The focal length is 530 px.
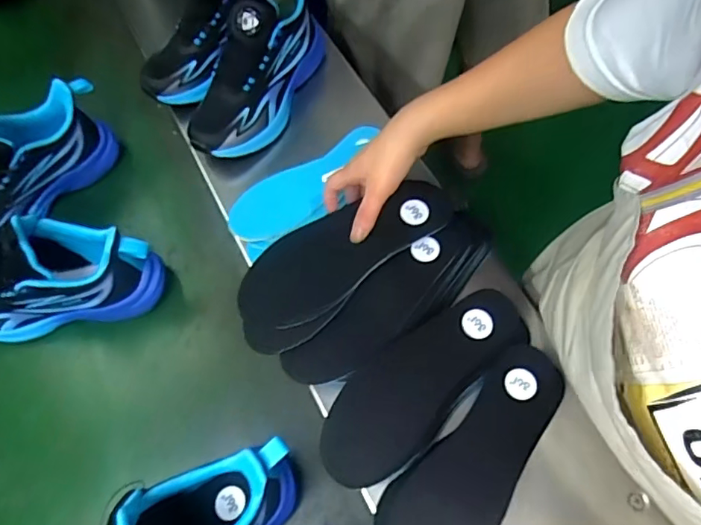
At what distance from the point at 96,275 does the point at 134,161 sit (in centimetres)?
23.0

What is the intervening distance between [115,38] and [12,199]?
337mm

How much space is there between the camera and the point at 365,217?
49.9 cm

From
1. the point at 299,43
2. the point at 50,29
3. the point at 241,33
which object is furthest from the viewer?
the point at 50,29

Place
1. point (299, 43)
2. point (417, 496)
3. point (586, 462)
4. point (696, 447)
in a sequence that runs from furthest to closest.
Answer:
point (299, 43)
point (586, 462)
point (417, 496)
point (696, 447)

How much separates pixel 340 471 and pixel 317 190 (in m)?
0.303

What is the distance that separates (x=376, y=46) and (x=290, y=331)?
0.722 meters

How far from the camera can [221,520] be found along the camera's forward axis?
46.7cm

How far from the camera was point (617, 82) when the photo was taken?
30.7cm

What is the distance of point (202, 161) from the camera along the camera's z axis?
0.629 meters

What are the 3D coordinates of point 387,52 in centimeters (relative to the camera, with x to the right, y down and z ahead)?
(7.2, -41.1, 102.7)

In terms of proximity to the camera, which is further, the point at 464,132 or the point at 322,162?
the point at 322,162

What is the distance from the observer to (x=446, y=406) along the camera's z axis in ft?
1.570

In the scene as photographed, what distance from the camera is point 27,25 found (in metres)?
0.863

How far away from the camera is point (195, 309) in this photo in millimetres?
603

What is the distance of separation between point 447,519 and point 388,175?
0.299 meters

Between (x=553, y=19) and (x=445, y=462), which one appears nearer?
(x=553, y=19)

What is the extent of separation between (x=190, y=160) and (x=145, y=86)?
10.4 centimetres

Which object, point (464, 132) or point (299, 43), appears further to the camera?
point (299, 43)

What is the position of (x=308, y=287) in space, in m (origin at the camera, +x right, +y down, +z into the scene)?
(-0.041, 0.024, 0.508)

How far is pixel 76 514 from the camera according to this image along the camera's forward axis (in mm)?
518

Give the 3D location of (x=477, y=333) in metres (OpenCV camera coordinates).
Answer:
(0.117, 0.066, 0.490)

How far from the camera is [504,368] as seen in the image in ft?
1.598
